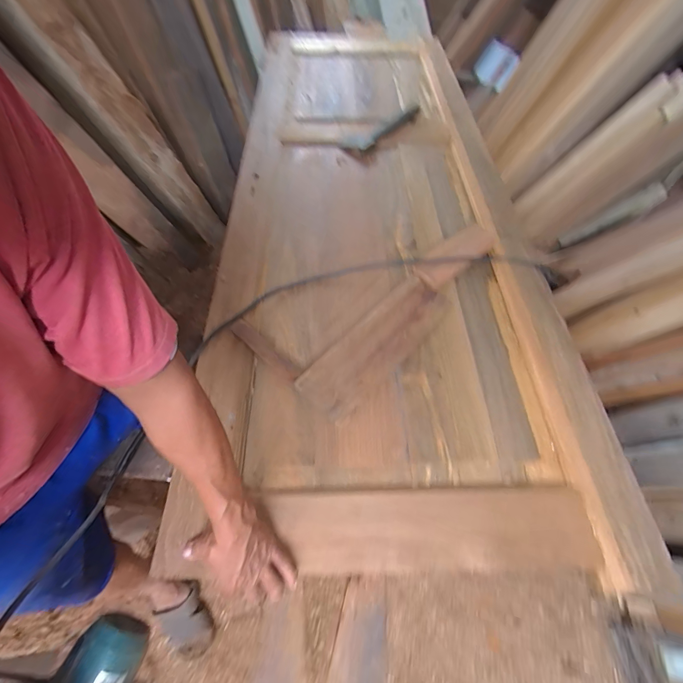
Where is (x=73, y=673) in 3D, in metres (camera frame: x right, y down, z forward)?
(-0.315, 0.390, 0.380)

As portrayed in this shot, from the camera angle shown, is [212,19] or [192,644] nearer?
[192,644]

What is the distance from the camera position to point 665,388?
3.528 ft

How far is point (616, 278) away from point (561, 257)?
1.599ft

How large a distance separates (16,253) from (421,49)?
139.0 cm

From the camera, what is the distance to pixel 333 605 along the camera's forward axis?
501 millimetres

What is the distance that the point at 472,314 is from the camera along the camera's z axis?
72.0cm

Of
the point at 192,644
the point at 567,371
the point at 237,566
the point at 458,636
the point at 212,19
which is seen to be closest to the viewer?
the point at 237,566

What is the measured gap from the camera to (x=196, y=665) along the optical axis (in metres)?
0.92

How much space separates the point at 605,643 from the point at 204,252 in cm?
183.6

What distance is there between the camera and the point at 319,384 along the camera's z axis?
606mm

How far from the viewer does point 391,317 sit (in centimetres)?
70.5

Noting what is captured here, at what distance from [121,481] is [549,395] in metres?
1.09

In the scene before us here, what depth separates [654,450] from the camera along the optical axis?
40.59 inches

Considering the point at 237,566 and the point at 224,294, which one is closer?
the point at 237,566

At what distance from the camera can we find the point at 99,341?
26.6 cm

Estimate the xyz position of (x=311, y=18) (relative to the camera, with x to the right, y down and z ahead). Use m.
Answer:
(-0.129, -1.383, 1.381)

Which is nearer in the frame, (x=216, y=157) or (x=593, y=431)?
(x=593, y=431)

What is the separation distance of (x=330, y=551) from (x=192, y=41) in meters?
1.46

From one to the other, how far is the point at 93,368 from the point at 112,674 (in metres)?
0.40

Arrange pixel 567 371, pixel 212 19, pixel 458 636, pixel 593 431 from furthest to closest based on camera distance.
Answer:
pixel 212 19, pixel 458 636, pixel 567 371, pixel 593 431

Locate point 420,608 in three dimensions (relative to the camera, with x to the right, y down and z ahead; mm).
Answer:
(258, 876, 1059)

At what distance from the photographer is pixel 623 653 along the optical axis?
98.7cm
